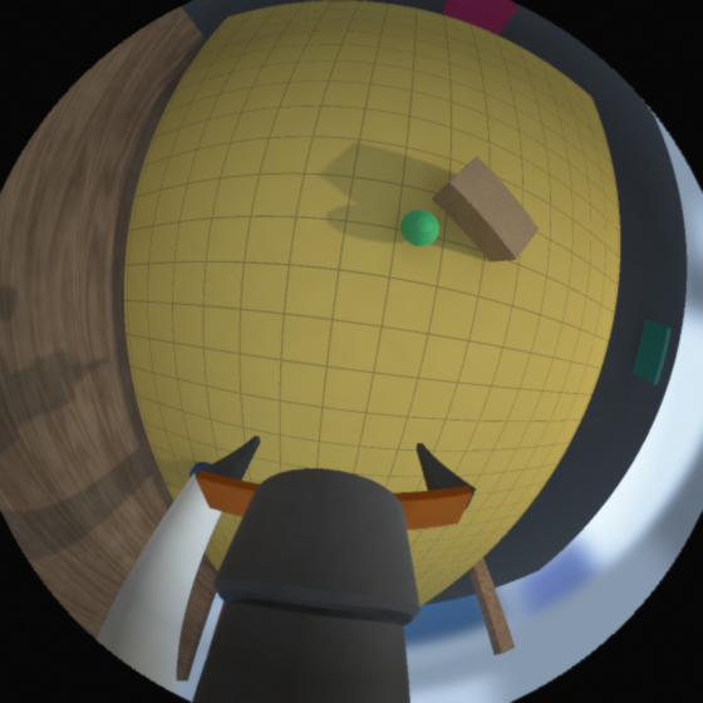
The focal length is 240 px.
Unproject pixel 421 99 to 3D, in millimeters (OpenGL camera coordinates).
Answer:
(91, 329, -178)

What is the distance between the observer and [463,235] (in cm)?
23.4

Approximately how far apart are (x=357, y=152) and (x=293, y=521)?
1.034ft

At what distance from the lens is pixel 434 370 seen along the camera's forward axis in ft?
0.921

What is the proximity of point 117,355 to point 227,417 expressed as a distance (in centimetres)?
30.2

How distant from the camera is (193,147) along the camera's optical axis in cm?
19.3

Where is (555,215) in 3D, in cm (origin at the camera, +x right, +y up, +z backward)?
(29.4, 19.6, -21.5)

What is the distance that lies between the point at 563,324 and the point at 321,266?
1.166 feet

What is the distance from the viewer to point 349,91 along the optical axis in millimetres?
176

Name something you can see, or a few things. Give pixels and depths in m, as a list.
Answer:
- box (487, 212): 0.178 m
- ball (419, 227): 0.200 m

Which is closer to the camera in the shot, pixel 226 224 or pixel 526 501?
pixel 226 224

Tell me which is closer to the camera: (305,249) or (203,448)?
(305,249)

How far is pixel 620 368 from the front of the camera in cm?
102.1

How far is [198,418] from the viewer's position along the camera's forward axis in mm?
306

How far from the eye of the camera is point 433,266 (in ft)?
0.808

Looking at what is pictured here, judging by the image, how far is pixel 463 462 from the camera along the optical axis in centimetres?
32.5

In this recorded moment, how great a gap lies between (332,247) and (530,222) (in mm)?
221

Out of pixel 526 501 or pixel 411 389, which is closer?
pixel 411 389
